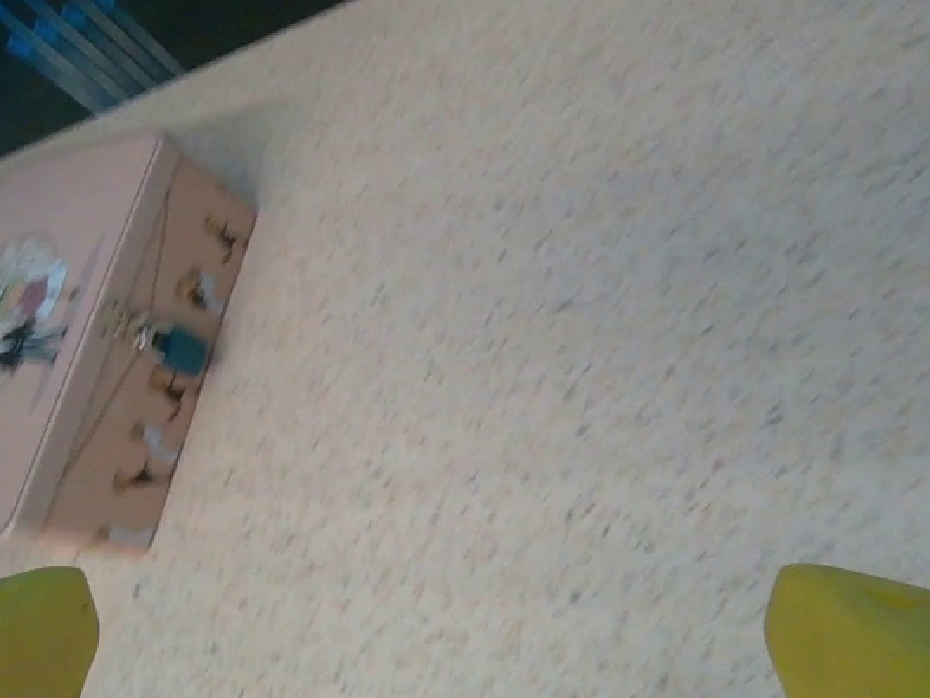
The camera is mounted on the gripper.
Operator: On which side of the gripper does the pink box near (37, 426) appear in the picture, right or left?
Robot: Left.
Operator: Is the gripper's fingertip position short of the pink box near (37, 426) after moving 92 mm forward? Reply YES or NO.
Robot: YES.
